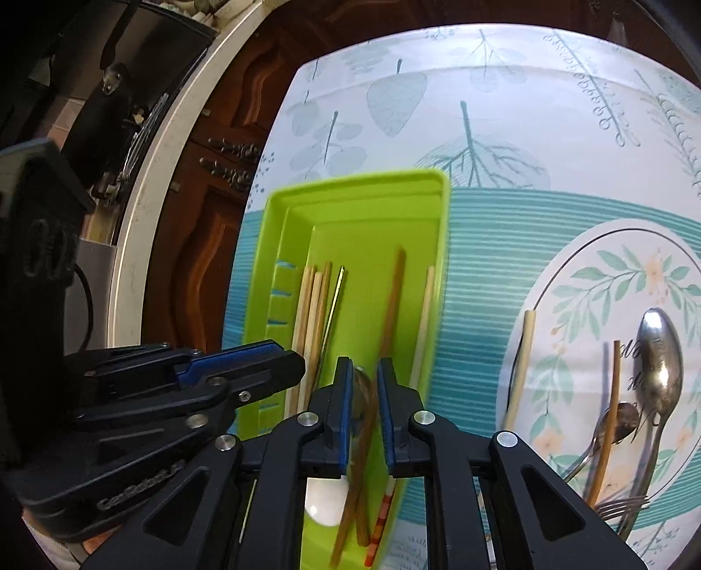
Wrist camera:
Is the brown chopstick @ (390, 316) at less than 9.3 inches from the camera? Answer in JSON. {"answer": true}
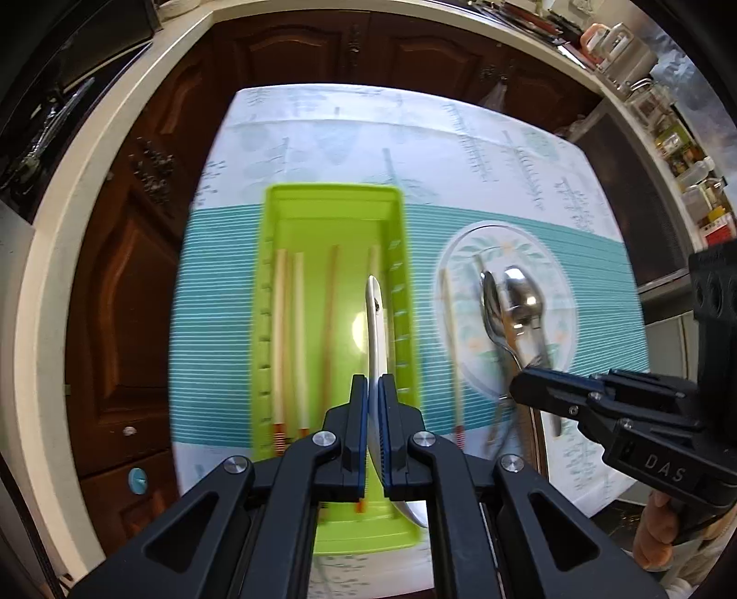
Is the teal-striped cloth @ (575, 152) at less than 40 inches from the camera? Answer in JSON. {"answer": true}
